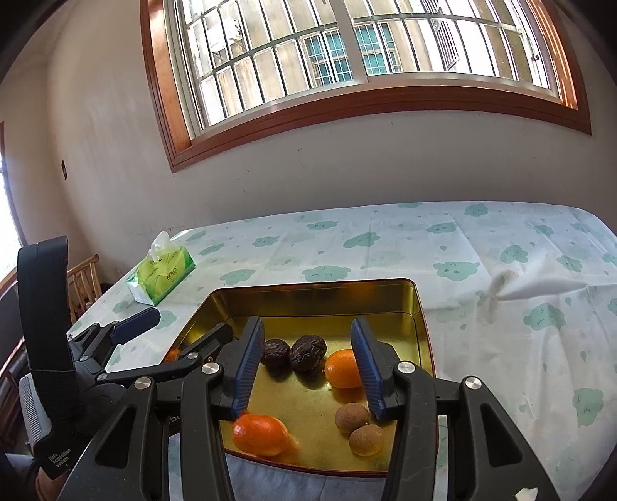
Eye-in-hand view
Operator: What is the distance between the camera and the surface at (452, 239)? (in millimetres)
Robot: 341 mm
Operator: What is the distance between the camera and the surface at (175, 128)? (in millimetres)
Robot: 730 mm
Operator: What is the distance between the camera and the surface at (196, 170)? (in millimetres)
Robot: 775 mm
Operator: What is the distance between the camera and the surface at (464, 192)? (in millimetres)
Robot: 515 mm
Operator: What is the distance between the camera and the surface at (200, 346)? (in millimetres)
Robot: 133 mm
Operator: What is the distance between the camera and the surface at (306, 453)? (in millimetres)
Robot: 139 mm
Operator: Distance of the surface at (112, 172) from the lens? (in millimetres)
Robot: 943 mm
